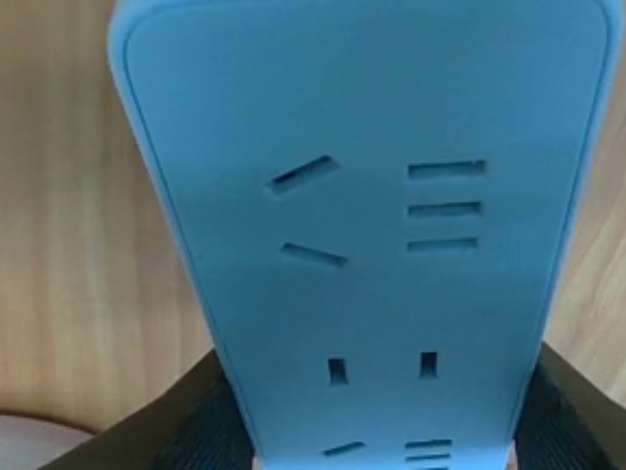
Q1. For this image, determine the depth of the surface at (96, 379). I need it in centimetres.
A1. 17.8 centimetres

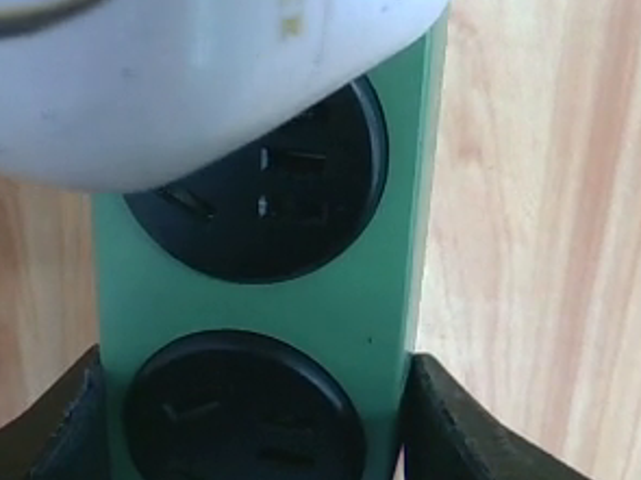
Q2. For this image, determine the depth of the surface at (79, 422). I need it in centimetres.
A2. 10.9 centimetres

